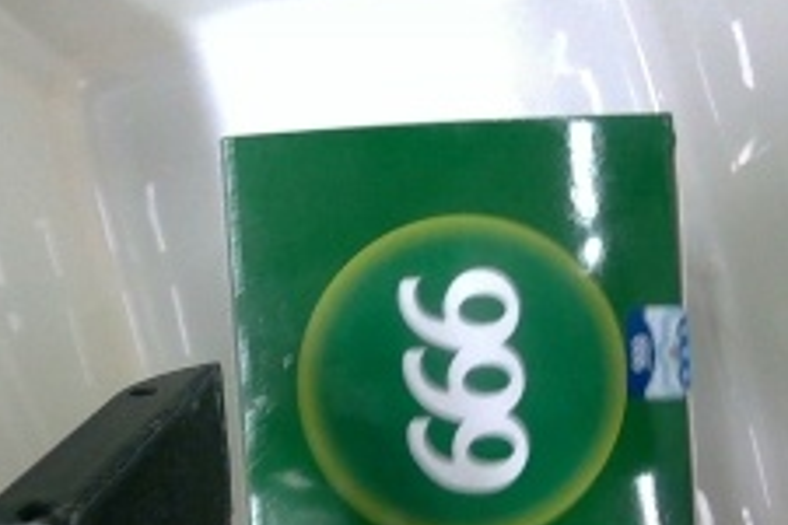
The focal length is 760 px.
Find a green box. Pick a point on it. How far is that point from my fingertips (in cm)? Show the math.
Where the fingertips would meet: at (510, 418), depth ≈ 11.2 cm
Green box: at (464, 327), depth ≈ 12.6 cm
Ahead = object depth - fingertip depth = 12.6 - 11.2 = 1.4 cm
Right of the fingertips ≈ -0.7 cm
Down from the fingertips ≈ -1.4 cm
Straight-line distance = sqrt(ahead^2 + right^2 + down^2) = sqrt(1.4^2 + (-0.7)^2 + (-1.4)^2) = 2.1 cm
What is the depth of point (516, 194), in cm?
12.6
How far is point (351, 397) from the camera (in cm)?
12.6
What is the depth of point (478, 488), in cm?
12.7
